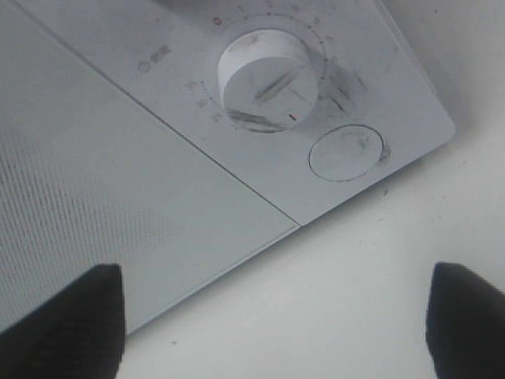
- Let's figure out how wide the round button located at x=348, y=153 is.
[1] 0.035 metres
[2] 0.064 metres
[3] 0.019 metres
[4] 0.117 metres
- 1
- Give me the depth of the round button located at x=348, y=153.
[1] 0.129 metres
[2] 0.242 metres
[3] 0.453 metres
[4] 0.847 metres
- 2
